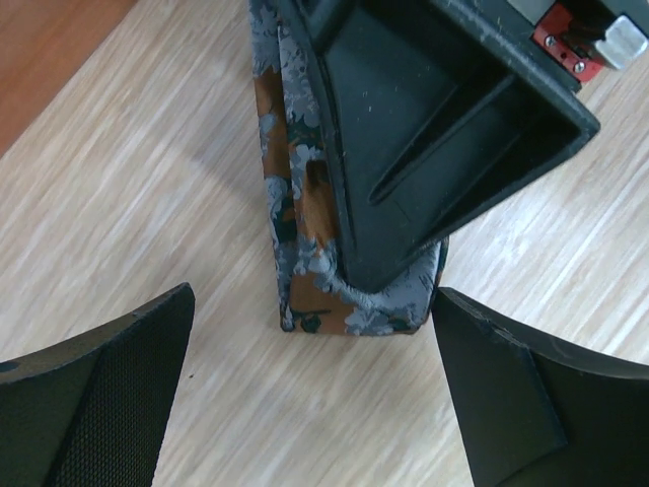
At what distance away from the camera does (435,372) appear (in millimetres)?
170

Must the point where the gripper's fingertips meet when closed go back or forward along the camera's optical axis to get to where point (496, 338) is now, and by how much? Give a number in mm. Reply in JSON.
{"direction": "back", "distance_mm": 50}

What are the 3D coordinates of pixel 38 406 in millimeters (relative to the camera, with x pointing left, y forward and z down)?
(48, 66, 27)

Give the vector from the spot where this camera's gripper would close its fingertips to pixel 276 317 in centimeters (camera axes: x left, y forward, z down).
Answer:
(1.8, 2.3, 1.3)

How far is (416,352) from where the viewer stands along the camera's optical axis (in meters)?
0.170

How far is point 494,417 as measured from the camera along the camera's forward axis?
0.101 metres

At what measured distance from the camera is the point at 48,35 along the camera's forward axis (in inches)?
6.03

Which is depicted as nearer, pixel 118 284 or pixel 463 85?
pixel 463 85

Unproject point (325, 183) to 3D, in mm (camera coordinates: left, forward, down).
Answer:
(0, 130, -20)

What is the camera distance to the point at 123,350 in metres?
0.095

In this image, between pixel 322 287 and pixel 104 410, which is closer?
pixel 104 410

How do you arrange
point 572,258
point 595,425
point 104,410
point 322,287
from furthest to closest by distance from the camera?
point 572,258, point 322,287, point 104,410, point 595,425

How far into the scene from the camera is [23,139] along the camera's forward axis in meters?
0.176

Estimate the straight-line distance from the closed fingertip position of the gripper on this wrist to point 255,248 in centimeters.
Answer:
4.0

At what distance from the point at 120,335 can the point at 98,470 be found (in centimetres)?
2.9

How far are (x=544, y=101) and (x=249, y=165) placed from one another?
0.120 metres

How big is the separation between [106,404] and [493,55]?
4.33 inches

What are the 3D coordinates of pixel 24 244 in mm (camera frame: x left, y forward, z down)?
(135, 176, -1)

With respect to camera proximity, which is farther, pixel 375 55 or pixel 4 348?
pixel 4 348

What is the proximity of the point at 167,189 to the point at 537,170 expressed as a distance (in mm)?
145

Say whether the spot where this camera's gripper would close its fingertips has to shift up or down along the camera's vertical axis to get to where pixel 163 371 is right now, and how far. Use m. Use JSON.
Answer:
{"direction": "down", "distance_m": 0.020}

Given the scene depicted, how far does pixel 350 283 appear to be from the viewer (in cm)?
13.3

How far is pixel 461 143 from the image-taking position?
0.102 metres

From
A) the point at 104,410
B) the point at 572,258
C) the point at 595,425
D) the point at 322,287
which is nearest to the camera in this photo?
the point at 595,425

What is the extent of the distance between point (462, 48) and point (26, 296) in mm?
198

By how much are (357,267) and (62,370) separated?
8.2 centimetres

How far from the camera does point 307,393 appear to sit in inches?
6.77
